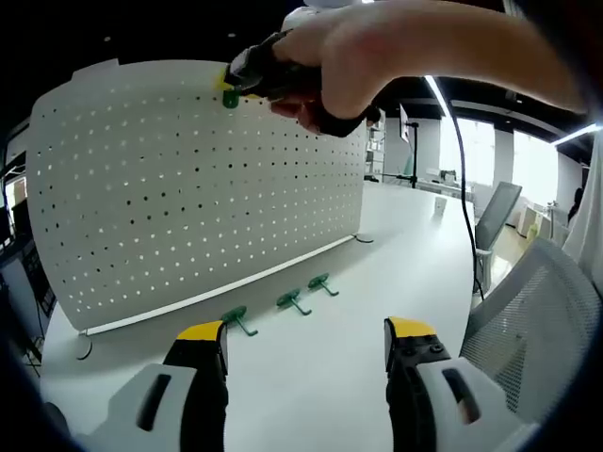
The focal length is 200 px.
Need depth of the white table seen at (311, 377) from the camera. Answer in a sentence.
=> The camera is 17.7 centimetres from the white table seen at (311, 377).
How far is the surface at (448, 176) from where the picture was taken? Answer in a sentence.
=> I'd estimate 298.1 centimetres.
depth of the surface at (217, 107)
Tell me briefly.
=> About 22.4 centimetres from the camera.
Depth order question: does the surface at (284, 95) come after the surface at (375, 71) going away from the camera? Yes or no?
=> yes
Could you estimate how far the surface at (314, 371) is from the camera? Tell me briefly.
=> Estimated at 18.5 centimetres.
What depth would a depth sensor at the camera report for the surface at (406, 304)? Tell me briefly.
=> 28.5 centimetres from the camera.
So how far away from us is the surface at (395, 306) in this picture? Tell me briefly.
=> Estimated at 28.5 centimetres.
